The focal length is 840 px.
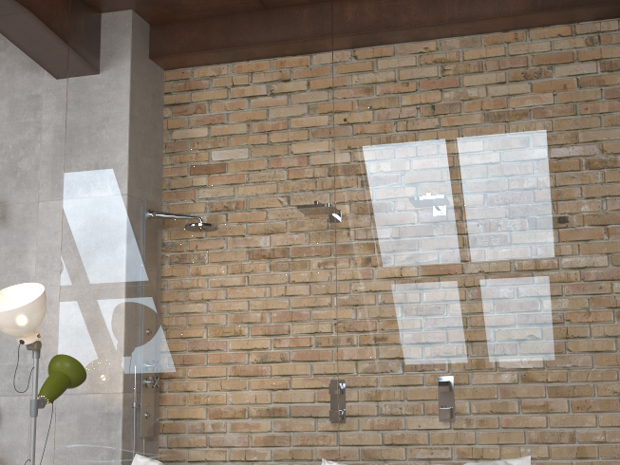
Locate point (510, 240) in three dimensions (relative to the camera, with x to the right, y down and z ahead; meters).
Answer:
(0.87, 0.03, 3.62)

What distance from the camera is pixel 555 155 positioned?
3.63 meters

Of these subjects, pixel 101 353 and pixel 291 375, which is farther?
pixel 101 353

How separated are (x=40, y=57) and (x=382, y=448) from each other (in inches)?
118

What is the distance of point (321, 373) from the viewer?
377 cm

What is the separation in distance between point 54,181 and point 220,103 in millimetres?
1470

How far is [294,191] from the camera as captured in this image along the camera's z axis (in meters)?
3.97

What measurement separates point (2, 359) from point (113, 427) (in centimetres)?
131

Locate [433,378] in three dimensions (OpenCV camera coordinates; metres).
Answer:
(0.54, 0.63, 3.61)

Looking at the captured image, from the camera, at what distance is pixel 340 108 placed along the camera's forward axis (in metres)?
3.98

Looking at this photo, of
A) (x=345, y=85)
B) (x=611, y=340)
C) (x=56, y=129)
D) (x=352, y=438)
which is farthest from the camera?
(x=56, y=129)

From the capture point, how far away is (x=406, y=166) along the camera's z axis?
382 cm

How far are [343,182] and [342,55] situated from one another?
0.62 meters

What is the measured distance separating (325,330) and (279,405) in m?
0.40

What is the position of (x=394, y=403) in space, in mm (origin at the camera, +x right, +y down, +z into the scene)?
(369, 750, 3647)

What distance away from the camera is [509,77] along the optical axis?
3.76 meters

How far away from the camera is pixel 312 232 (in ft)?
12.8

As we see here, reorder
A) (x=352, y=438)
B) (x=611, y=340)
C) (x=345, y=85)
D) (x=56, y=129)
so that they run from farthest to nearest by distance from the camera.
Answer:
(x=56, y=129) > (x=345, y=85) > (x=352, y=438) > (x=611, y=340)

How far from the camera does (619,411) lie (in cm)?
336

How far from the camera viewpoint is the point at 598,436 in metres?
3.37

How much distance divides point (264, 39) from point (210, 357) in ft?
5.10

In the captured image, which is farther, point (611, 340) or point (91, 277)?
point (91, 277)

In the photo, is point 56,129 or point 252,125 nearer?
point 252,125
